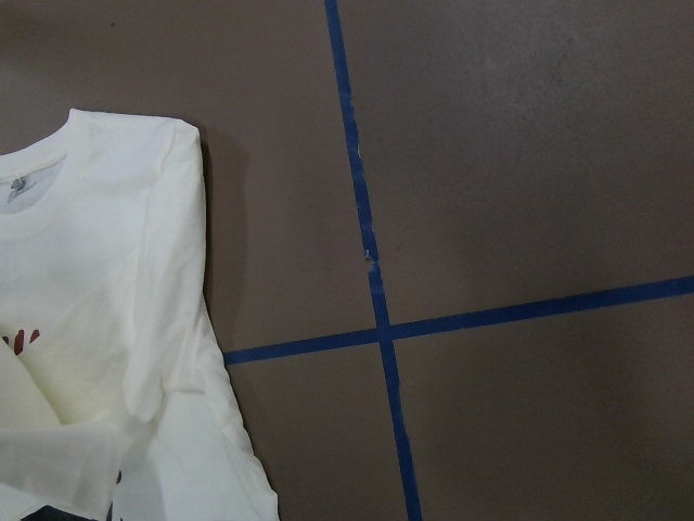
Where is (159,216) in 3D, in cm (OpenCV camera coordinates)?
(-16.0, -3.6, 42.6)

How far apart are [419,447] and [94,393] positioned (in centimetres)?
28.8

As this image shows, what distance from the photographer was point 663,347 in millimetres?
295

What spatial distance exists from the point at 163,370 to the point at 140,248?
11.0 cm

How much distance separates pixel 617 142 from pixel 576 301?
102 millimetres

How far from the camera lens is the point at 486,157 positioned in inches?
13.34

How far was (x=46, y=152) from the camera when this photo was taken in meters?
0.494

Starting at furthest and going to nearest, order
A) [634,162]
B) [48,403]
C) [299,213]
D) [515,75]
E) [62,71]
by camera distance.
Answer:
[62,71], [48,403], [299,213], [515,75], [634,162]

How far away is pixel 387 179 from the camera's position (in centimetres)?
36.3

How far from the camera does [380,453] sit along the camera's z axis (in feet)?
1.145

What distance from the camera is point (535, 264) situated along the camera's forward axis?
323 millimetres

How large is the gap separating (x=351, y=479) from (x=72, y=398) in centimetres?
26.9

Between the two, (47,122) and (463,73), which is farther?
(47,122)

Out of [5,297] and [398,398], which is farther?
[5,297]

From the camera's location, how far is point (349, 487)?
0.355 m

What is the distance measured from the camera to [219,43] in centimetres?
42.6

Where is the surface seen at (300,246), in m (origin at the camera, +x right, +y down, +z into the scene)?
(-0.036, -0.009, 0.384)

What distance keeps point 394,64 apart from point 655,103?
17.3cm

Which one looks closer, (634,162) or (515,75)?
(634,162)

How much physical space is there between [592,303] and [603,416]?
6.8 centimetres

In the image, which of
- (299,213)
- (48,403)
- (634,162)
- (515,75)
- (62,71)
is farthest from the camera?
(62,71)

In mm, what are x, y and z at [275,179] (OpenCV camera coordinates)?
(-57, -63, 396)

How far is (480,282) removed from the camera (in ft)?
1.095
